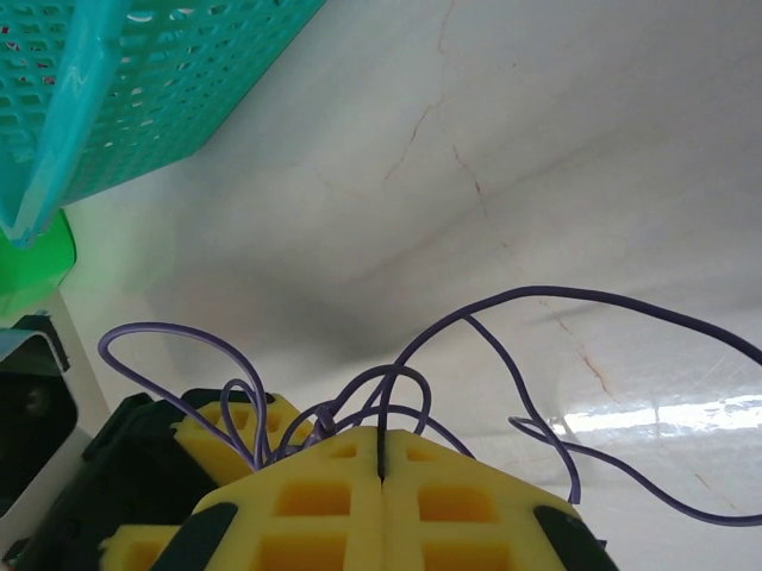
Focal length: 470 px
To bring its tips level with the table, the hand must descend 9.4 cm.
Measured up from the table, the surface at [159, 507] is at 10.7 cm.
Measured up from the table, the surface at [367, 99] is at 0.0 cm.
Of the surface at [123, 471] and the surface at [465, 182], the surface at [465, 182] is lower.
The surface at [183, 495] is 9.6 cm above the table.
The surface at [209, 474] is 8.9 cm above the table.
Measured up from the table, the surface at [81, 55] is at 10.4 cm.
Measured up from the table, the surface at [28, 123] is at 7.8 cm.
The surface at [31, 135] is 7.9 cm above the table.
